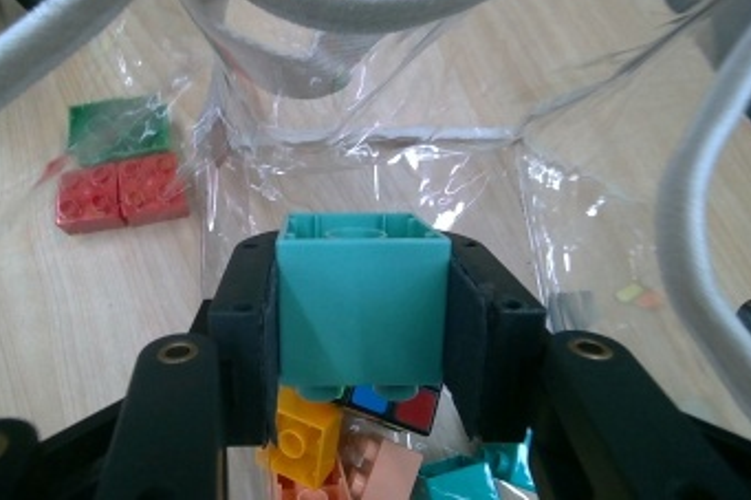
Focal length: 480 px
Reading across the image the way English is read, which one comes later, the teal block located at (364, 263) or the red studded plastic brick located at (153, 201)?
the teal block
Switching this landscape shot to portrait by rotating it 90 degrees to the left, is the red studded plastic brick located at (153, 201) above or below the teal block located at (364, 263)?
below
